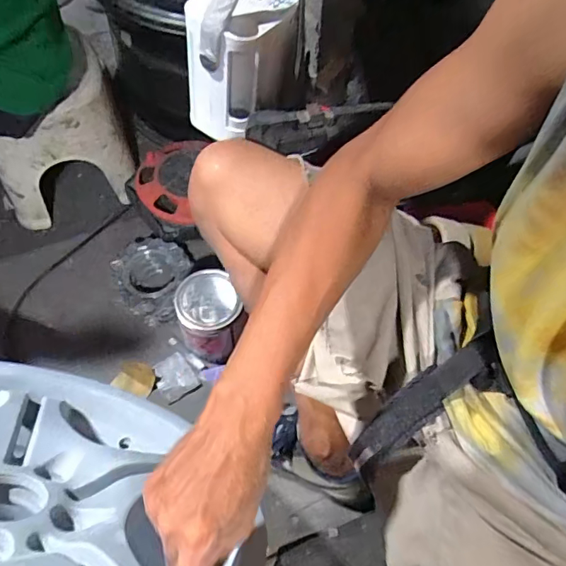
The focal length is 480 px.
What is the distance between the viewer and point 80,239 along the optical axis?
892 millimetres

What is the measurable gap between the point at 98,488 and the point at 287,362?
0.260 metres

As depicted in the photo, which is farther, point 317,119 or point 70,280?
point 70,280

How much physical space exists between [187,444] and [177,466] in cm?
1.7

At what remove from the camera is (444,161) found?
1.068ft

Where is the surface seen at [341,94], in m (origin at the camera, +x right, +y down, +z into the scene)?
(0.075, -0.244, 0.620)

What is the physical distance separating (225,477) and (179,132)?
814mm

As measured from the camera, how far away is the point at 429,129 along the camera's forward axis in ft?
1.055

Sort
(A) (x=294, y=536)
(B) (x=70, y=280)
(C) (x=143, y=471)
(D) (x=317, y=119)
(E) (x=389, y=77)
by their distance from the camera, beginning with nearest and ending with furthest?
1. (C) (x=143, y=471)
2. (D) (x=317, y=119)
3. (A) (x=294, y=536)
4. (B) (x=70, y=280)
5. (E) (x=389, y=77)

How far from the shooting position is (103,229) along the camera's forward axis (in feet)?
2.900

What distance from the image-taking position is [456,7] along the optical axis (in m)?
1.033

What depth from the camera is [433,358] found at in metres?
0.429

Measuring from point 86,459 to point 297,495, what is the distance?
32.3cm

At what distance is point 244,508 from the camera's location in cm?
32.8

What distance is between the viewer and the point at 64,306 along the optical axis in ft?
2.693

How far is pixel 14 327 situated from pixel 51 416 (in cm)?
26.4

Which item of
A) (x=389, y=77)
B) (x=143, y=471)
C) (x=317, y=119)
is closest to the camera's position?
(x=143, y=471)

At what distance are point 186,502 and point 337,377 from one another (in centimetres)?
26.9

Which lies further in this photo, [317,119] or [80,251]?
[80,251]

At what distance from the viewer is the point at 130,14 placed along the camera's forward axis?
2.455ft

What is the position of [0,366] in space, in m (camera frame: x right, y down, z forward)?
(-0.345, 0.102, 0.587)

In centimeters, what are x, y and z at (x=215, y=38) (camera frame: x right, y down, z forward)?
(-7.0, -25.6, 50.1)

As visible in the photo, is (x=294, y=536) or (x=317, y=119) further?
(x=294, y=536)
